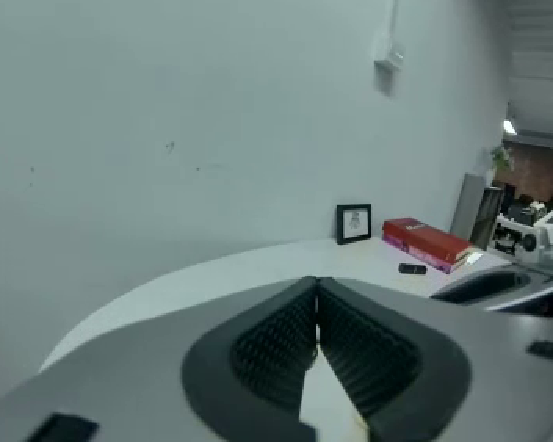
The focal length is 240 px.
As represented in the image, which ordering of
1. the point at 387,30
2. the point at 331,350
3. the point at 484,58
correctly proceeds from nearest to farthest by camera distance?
1. the point at 331,350
2. the point at 387,30
3. the point at 484,58

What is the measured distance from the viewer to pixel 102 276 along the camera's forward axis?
0.433m

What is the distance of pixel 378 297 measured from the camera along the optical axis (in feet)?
0.296

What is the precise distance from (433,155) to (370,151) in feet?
1.472

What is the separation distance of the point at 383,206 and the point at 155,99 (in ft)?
2.431

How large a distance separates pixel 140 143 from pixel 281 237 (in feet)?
1.252

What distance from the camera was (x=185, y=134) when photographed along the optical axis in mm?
408

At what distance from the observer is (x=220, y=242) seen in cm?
53.0

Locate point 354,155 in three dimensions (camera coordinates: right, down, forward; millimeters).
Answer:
(222, -181, 629)

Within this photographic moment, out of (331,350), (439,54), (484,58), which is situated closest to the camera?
(331,350)

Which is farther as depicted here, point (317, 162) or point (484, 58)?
point (484, 58)

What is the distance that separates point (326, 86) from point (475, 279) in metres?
0.503

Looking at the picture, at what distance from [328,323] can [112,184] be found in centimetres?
43.1

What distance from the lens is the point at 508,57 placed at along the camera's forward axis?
1.125m

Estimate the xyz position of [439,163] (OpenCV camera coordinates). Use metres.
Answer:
(0.746, -0.236, 0.912)

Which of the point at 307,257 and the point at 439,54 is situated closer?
the point at 307,257

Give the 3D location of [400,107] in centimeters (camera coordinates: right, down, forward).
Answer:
(40.7, -36.3, 64.9)

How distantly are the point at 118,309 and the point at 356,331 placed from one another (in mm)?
363

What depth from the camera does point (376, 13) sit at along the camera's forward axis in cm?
46.6

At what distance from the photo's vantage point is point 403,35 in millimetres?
539

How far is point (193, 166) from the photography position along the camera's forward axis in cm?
44.0

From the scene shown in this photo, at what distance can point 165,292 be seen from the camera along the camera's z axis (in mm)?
383
